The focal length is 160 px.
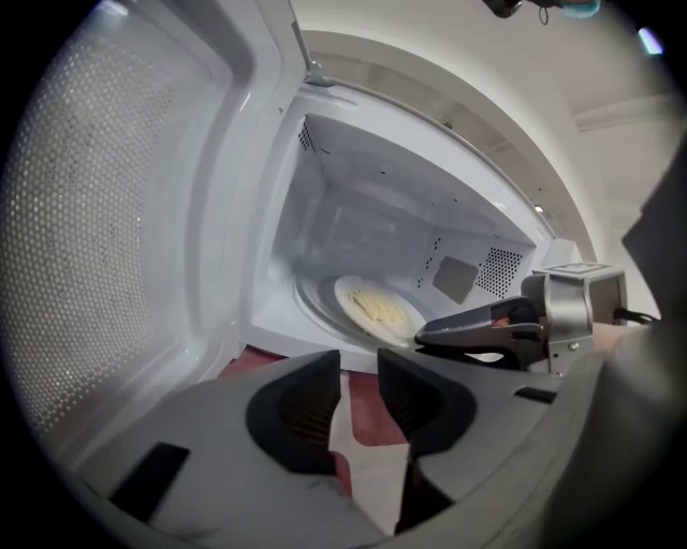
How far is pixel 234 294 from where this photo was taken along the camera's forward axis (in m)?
0.102

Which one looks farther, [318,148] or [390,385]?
[318,148]

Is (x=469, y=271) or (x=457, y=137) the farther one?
(x=469, y=271)

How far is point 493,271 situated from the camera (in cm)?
19.6

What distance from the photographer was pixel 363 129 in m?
0.090

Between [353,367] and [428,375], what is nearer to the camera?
[428,375]

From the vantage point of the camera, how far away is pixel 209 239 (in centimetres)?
6.8

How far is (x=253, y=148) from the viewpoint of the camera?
0.220ft

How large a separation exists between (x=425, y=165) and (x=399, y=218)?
265 millimetres

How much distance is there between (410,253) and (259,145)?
0.380 m

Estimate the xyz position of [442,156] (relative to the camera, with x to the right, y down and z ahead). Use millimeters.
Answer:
(69, -87, 98)

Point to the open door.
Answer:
[98,216]

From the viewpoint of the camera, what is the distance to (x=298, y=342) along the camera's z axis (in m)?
0.143

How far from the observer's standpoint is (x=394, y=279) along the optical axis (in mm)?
409

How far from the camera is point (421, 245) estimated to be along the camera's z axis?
386 millimetres

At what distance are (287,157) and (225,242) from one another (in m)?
0.070

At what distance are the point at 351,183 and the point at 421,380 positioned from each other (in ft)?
1.051

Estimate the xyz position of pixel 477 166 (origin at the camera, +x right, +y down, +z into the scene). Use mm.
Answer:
(104, -86, 100)
